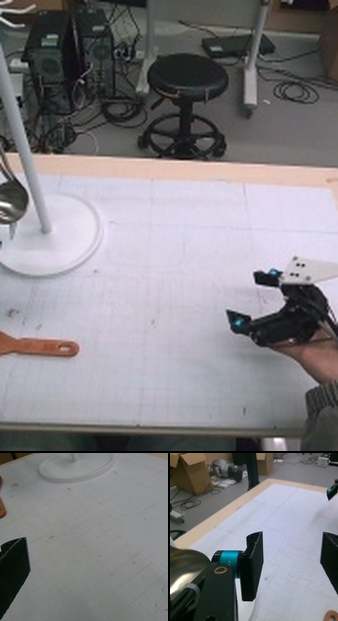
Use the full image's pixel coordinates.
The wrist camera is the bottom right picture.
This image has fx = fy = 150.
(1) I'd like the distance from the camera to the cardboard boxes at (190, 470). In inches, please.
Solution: 81.3 inches.
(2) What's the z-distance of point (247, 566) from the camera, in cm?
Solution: 7.5 centimetres.
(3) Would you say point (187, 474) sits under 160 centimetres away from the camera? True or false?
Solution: False.
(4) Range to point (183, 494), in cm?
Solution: 232.4 centimetres.
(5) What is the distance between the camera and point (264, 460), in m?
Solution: 2.510 metres.
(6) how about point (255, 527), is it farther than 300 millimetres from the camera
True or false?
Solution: True.
